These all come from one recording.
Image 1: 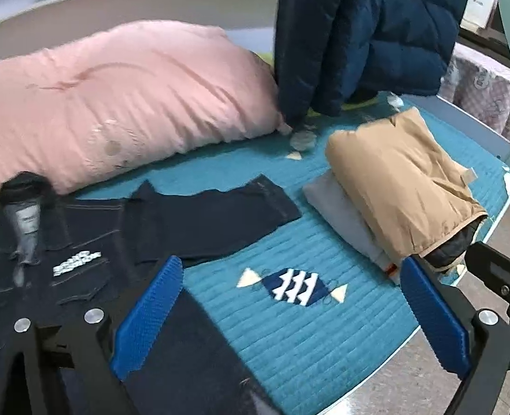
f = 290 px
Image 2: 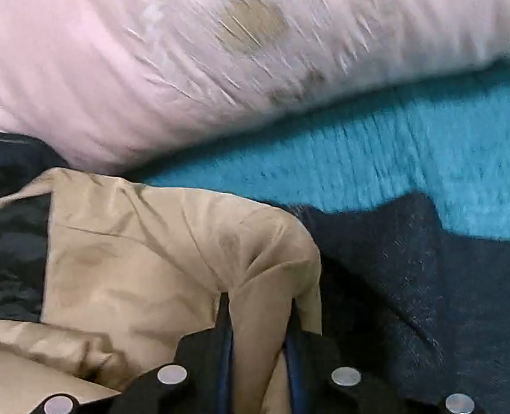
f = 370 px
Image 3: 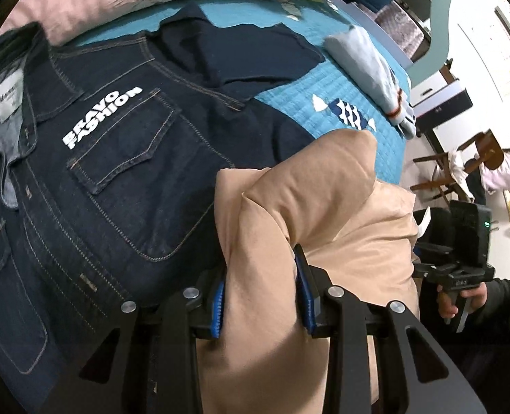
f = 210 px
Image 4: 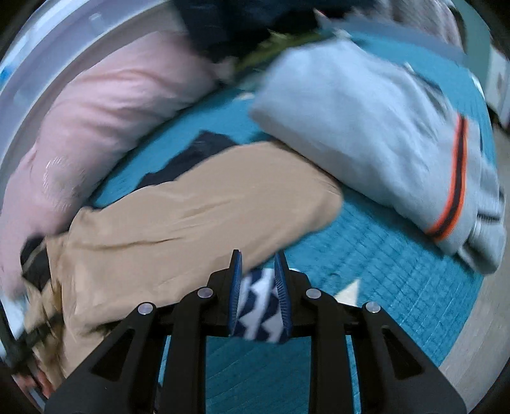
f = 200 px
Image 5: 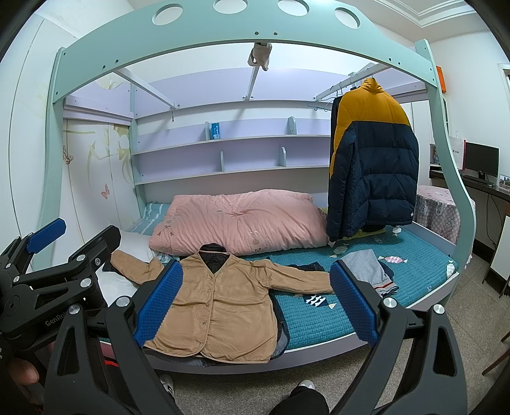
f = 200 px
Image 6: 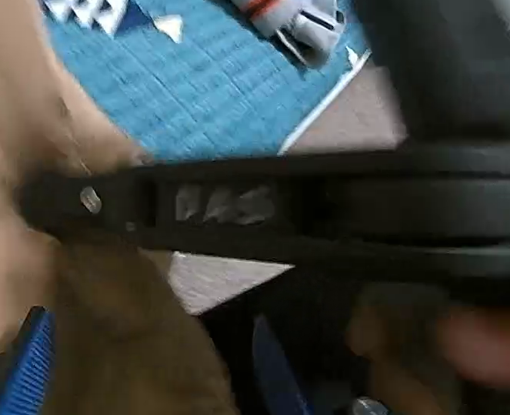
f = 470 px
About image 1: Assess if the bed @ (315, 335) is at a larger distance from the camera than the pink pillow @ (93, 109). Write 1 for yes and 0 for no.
0

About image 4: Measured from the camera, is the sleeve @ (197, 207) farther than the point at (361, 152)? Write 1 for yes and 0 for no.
1

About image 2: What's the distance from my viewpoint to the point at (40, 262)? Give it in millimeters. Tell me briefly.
209 millimetres.

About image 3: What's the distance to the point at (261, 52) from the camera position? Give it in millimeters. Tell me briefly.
The camera is 253 millimetres from the point at (261, 52).

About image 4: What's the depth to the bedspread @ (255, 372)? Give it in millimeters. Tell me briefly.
About 117 millimetres from the camera.

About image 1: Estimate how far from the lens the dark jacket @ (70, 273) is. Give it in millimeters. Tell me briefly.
The dark jacket @ (70, 273) sits about 402 millimetres away.

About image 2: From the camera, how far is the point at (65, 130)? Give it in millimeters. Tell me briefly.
I'd estimate 216 millimetres.

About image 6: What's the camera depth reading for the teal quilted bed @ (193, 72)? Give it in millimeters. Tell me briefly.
The depth is 339 millimetres.

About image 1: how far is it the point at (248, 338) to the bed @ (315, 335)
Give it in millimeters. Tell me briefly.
approx 93 millimetres

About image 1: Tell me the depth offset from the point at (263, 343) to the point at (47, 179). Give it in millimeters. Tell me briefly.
90 millimetres more distance.

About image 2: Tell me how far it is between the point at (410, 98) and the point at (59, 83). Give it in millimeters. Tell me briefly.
It's about 233 millimetres.

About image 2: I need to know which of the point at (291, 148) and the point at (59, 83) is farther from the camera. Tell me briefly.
I think the point at (291, 148).

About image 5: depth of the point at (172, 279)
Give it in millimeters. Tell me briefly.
Estimated at 101 millimetres.

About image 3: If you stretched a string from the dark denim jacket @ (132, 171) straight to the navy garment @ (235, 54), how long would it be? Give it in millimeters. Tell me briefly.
Best guess: 187 millimetres.

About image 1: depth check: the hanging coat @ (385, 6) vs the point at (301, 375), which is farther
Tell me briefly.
The hanging coat @ (385, 6) is farther.

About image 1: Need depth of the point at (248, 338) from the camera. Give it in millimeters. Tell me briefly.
366 millimetres or so.

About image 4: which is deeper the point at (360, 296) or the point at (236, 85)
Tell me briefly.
The point at (236, 85), I'd say.

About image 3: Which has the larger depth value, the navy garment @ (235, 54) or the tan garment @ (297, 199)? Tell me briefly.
Looks like the navy garment.

